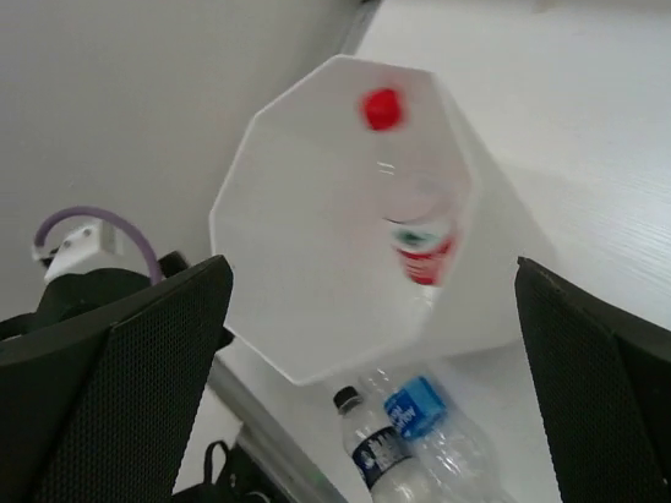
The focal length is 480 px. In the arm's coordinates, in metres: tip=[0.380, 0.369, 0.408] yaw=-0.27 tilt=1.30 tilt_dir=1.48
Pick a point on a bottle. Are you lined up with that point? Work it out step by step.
Bottle: at (396, 477)
Spot straight below the gripper: (611, 356)
Gap right in the image ≈ -0.222 m
Gap up in the image ≈ -0.117 m
Image right, in the arm's axes = (cos(yaw), sin(yaw)) = (cos(-0.27), sin(-0.27)) = (0.964, -0.267)
Image up, in the arm's axes = (-sin(yaw), cos(yaw)) = (0.267, 0.964)
Move = gap right × image right + gap up × image up = -0.222 × (0.964, -0.267) + (-0.117) × (0.267, 0.964) = (-0.245, -0.054) m
New position = tip + move = (0.380, 0.369) + (-0.245, -0.054) = (0.135, 0.315) m
Length of the move = √((-0.245)² + (-0.054)²) = 0.251 m
Lined up (within 0.02 m)? 0.251 ≥ 0.02, so no
